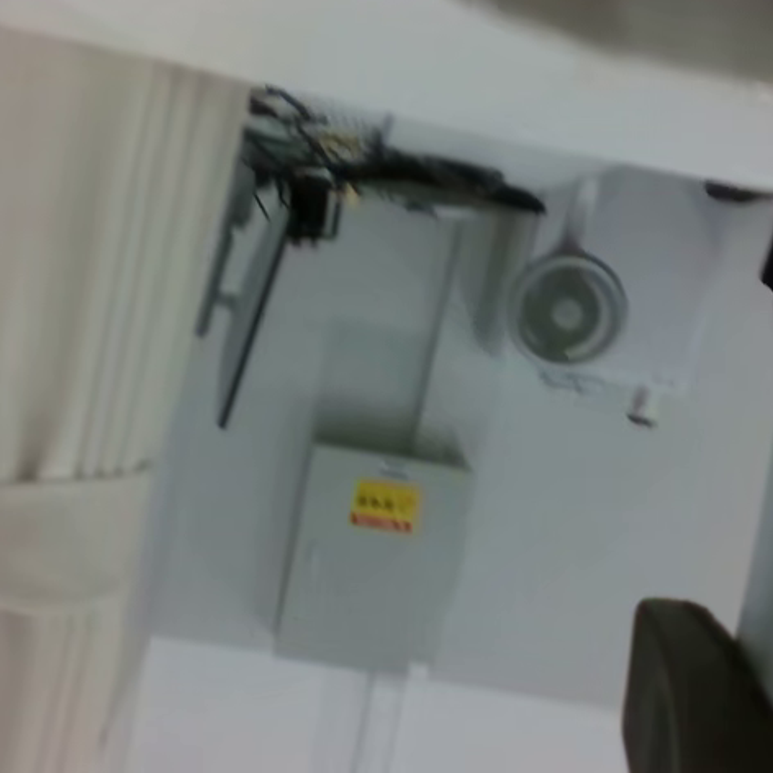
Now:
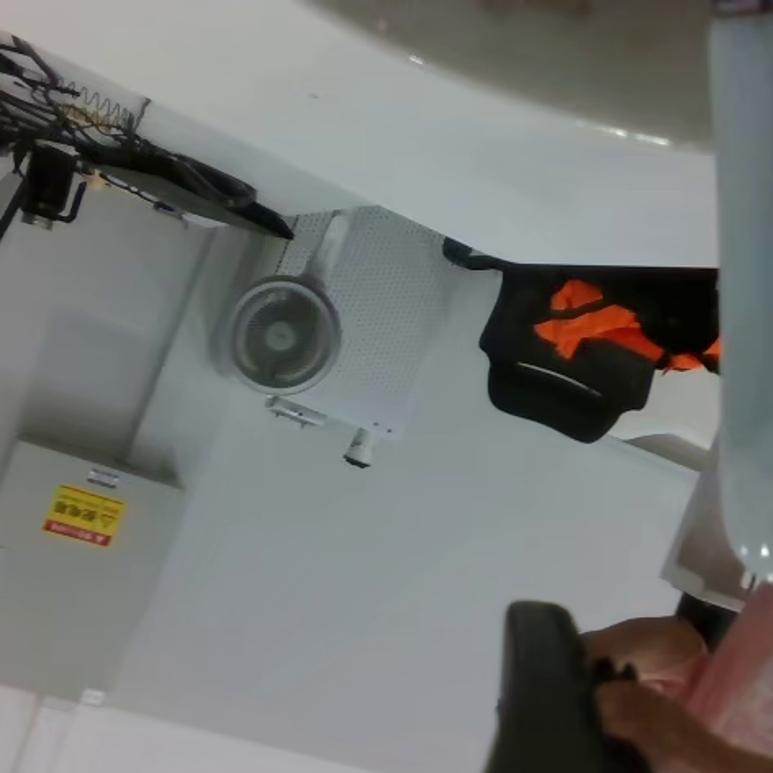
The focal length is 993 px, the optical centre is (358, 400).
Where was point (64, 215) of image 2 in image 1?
[326, 233]
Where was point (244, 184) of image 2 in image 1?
[491, 169]
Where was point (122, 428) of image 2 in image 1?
[404, 421]
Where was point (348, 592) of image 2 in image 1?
[653, 555]
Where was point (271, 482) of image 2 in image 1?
[556, 454]
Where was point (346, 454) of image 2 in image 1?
[629, 415]
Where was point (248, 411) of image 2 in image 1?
[521, 387]
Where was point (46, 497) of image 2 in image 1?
[347, 492]
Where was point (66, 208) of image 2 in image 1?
[327, 227]
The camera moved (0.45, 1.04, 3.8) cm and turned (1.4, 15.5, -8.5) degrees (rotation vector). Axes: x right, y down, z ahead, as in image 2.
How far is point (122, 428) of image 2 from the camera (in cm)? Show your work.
In image 1: (404, 421)
Lens distortion: small
Without the rotation = (404, 421) rotated by (-1.4, -15.5, 8.5) degrees = (127, 433)
Shift in x = 127 - 122 = 5 px, too small to triangulate
Depth ~ 245.4 cm
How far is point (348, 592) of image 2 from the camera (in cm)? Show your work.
In image 1: (653, 555)
Lens distortion: small
Without the rotation = (653, 555) rotated by (-1.4, -15.5, 8.5) degrees = (351, 595)
Shift in x = 351 - 348 = 3 px, too small to triangulate
Depth ~ 264.4 cm
